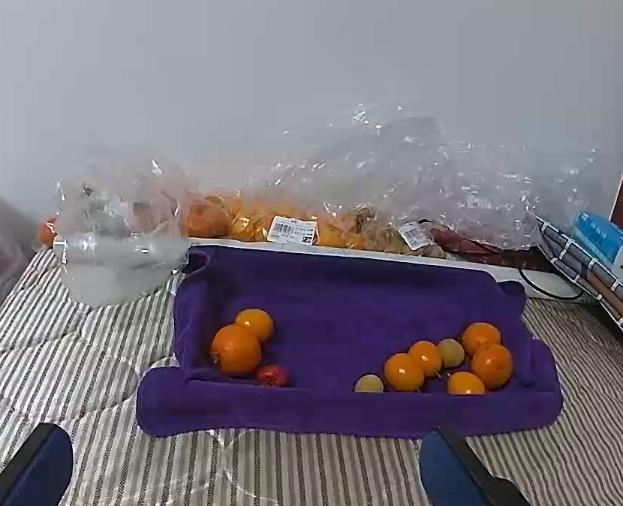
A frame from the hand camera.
How far back from the lens is the purple towel at [350, 306]? Don't guess: give "none" if it isn't shown.

0.487 m.

